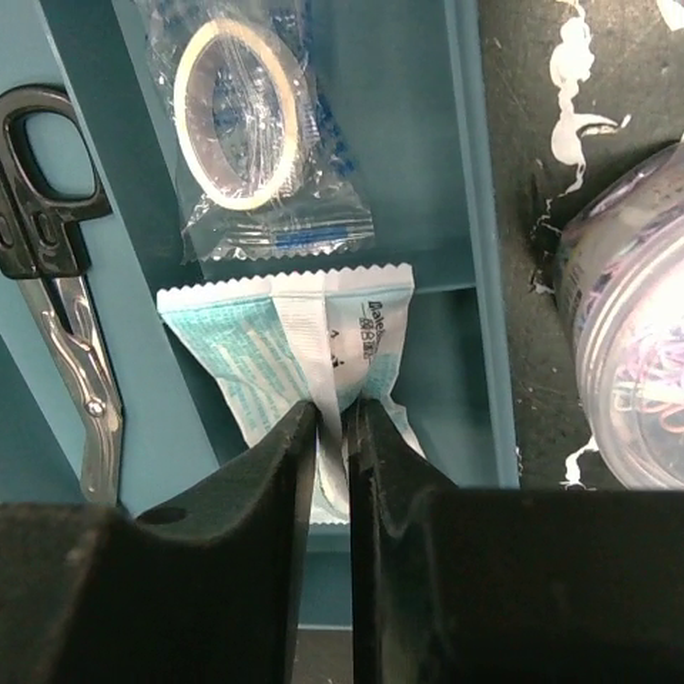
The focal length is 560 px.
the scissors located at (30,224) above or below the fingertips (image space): above
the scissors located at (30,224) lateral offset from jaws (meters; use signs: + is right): -0.079
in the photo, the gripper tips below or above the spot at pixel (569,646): above
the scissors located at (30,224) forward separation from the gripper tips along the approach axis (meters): 0.038
